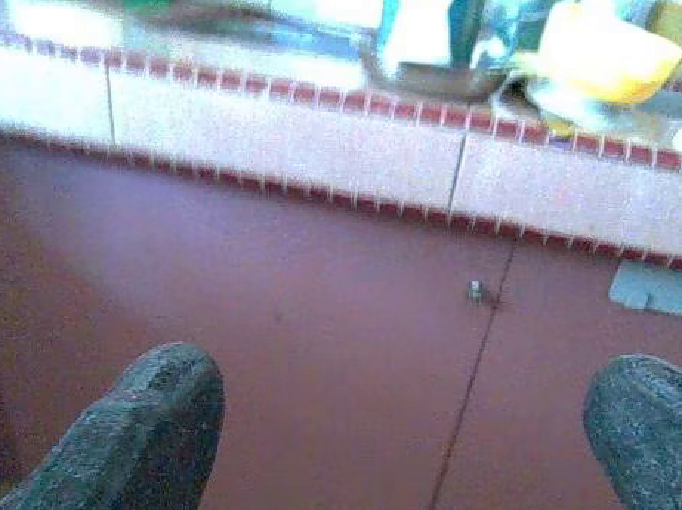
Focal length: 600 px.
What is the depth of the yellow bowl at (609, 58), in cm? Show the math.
Real span ≈ 10.0 cm
Endpoints: (545, 30), (663, 83)
Span in pixels = sqrt((663 - 545)^2 + (83 - 30)^2) = 129 px
Depth = focal length * real span / span in pixels = 600 * 10.0 / 129 = 46.5 cm
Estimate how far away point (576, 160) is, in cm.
43.6
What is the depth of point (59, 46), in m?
0.472
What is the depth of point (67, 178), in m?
0.586
